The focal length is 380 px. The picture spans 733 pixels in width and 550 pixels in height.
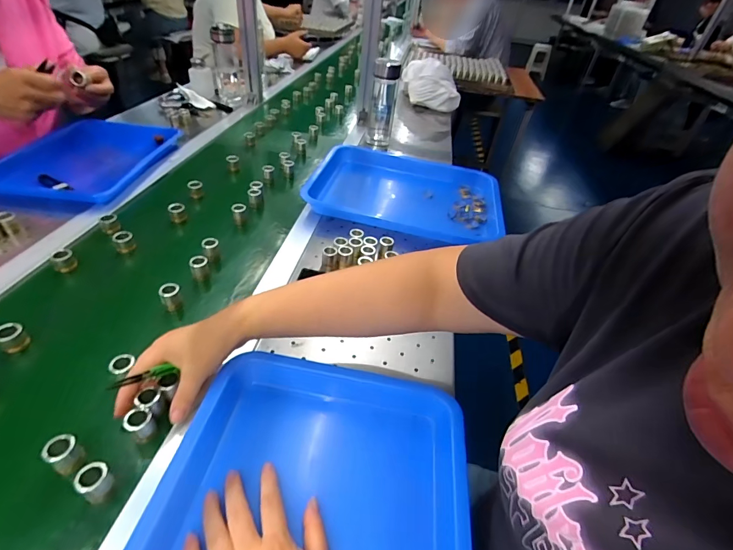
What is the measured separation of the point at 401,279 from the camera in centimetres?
39.1

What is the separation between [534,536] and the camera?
0.245 metres

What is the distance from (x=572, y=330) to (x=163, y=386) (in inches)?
14.95

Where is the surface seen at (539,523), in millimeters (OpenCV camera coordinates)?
(110, 158, 241)

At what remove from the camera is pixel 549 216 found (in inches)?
92.77

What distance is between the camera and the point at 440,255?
0.395 meters

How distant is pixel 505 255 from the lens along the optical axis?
1.045 ft

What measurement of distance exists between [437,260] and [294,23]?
7.743 ft

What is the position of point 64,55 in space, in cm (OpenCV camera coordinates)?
(-64.9, -47.1, 80.9)

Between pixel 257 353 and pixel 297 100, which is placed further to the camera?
pixel 297 100

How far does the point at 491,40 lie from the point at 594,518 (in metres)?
2.572

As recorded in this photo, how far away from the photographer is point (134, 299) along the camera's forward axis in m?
0.570

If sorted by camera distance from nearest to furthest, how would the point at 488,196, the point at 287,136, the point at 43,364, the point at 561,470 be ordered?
the point at 561,470
the point at 43,364
the point at 488,196
the point at 287,136

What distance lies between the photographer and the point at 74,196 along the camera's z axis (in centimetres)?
64.7

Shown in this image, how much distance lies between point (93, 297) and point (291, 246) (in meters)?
0.289

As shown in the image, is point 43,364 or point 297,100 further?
point 297,100

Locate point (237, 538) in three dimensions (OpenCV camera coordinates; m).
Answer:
(-0.100, 0.203, 0.290)

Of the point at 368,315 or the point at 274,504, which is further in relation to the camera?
the point at 368,315

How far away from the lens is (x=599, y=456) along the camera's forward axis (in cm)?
21.8

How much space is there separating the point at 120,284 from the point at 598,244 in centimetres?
61.4

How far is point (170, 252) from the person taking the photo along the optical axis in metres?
0.623

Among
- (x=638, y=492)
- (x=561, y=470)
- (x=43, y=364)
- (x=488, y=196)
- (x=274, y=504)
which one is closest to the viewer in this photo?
(x=638, y=492)

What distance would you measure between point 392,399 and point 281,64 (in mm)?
1408
